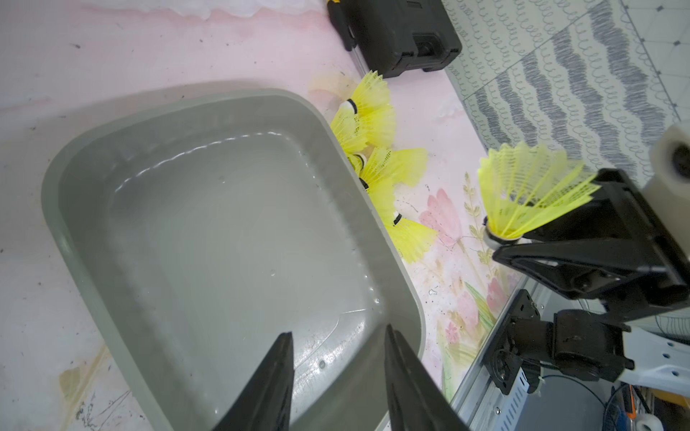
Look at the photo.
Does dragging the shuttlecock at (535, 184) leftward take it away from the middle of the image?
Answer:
No.
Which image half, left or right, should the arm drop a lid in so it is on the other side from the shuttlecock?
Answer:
Left.
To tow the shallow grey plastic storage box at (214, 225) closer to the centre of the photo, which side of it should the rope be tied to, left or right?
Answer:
Right.
